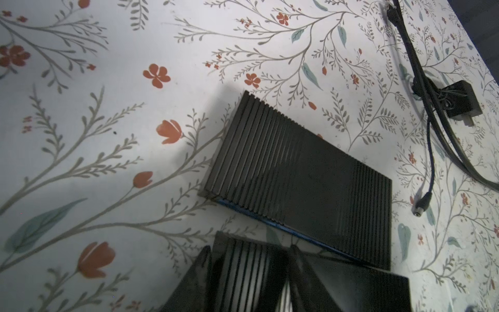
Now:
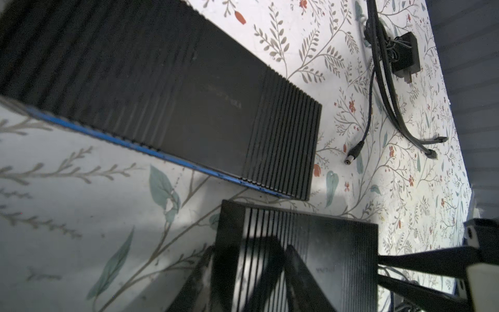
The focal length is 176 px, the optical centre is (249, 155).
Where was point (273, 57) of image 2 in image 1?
[338, 129]
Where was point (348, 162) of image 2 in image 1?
[418, 214]
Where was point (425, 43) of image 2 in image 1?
[481, 78]
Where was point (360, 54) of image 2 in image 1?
[411, 108]
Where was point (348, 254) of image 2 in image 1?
out of view
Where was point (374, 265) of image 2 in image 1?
moved
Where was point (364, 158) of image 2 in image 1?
[434, 208]
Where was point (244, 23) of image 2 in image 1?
[315, 108]
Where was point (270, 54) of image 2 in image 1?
[336, 127]
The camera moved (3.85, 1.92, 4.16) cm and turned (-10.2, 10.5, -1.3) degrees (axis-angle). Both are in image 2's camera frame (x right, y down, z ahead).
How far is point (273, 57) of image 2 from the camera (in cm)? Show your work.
Match in image 1: (338, 129)
Lens distortion: small, but non-square pixels can throw off triangulation
Estimated depth: about 14.3 cm
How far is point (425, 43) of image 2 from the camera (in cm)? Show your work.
Match in image 1: (481, 78)
Lens distortion: small, but non-square pixels can throw off triangulation
Estimated depth: about 39.5 cm
